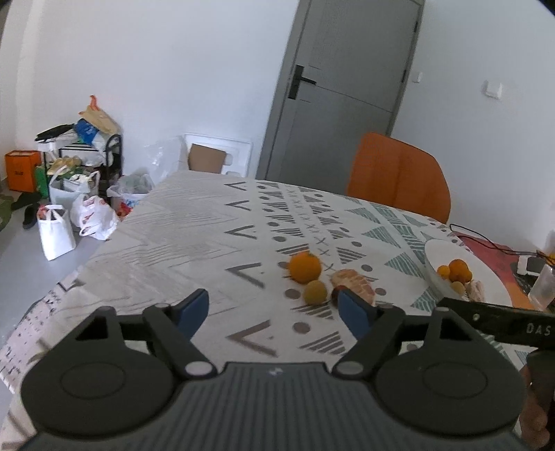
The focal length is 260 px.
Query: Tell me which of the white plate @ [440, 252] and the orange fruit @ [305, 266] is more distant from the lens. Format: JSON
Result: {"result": "white plate"}
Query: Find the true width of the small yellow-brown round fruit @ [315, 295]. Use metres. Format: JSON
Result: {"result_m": 0.026}
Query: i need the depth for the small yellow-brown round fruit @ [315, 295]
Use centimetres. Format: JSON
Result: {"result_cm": 26.6}
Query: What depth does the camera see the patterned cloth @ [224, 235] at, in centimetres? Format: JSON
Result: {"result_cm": 34.1}
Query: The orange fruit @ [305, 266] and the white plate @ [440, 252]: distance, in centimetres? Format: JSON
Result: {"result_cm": 28.9}
